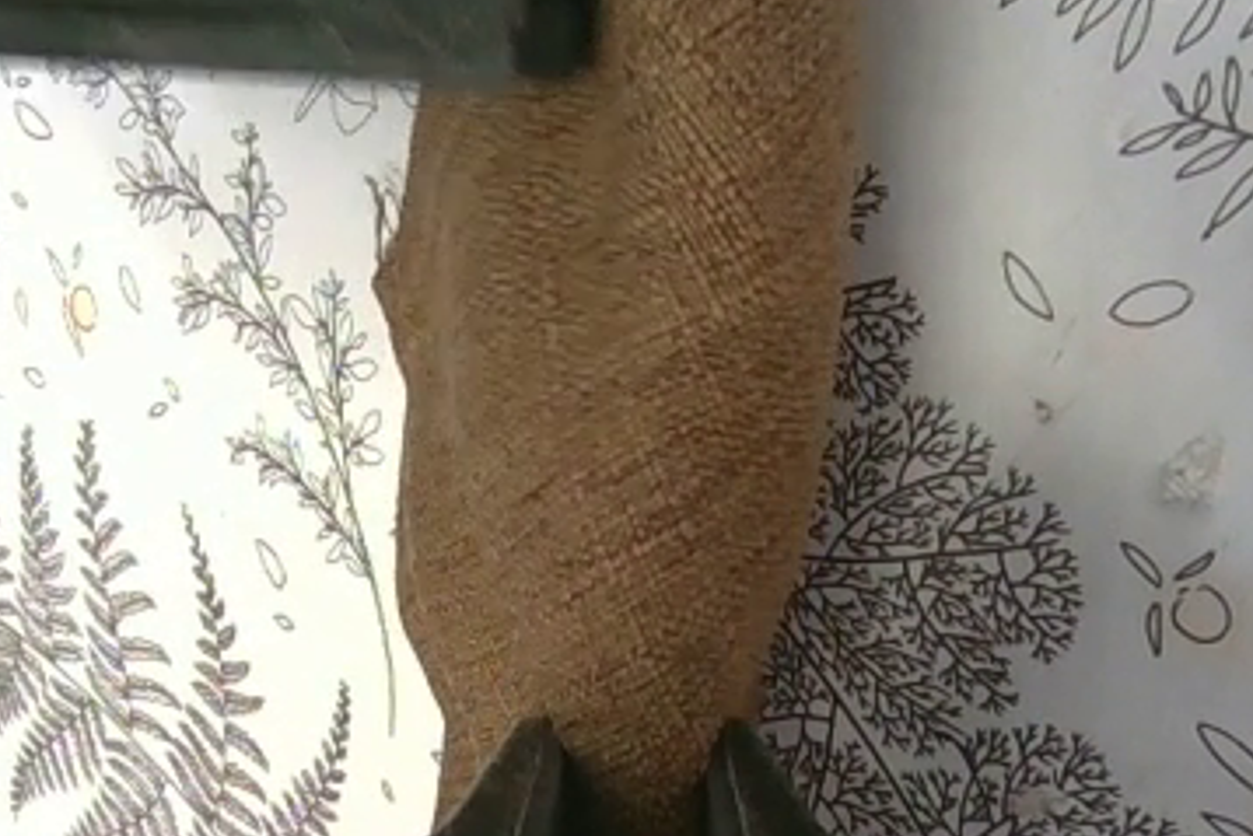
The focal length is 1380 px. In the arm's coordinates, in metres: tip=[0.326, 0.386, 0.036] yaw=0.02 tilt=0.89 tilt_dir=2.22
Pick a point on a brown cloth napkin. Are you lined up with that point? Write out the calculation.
Brown cloth napkin: pixel (607, 281)
Going straight down, the gripper lands at: (737, 709)
Gap right in the image ≈ 0.011 m (as if seen from straight overhead; perspective puts the point's pixel left of the landing spot)
Gap up in the image ≈ 0.050 m
Image right, in the arm's axes = (cos(yaw), sin(yaw)) = (cos(0.02), sin(0.02)) = (1.000, 0.020)
Image up, in the arm's axes = (-sin(yaw), cos(yaw)) = (-0.020, 1.000)
Move = gap right × image right + gap up × image up = 0.011 × (1.000, 0.020) + 0.050 × (-0.020, 1.000) = (0.010, 0.050) m
Target = tip + move = (0.326, 0.386) + (0.010, 0.050) = (0.336, 0.436) m
Length of the move = √(0.010² + 0.050²) = 0.051 m
Lined up (within 0.02 m)? 0.051 ≥ 0.02, so no
